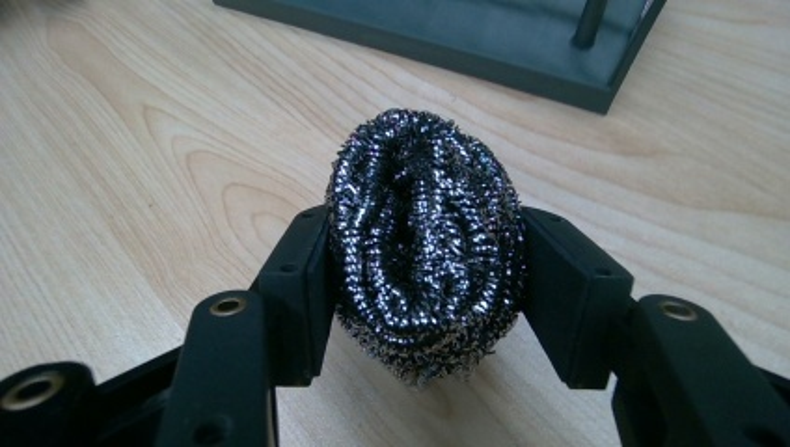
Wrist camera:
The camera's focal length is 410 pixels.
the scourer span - 6.1 cm
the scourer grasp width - 4.2 cm
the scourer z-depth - 8.8 cm
